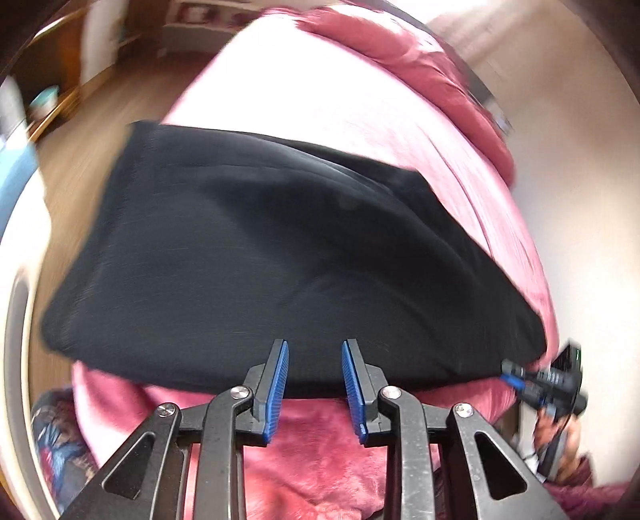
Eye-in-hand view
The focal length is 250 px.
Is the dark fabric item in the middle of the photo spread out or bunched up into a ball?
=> It is spread out mostly flat.
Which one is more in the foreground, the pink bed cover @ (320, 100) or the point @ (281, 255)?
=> point @ (281, 255)
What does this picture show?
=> The picture shows a gripper's view of a black cloth item lying on a glossy pink cover in an indoor room.
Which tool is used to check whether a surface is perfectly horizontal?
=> A spirit level.
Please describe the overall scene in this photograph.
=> A black piece of fabric lies across a shiny pink cover, with two dark gripper fingers bearing blue pads in the foreground. At the lower right, a hand holds another dark device with a blue part. Wooden flooring and shelving are visible toward the upper left.
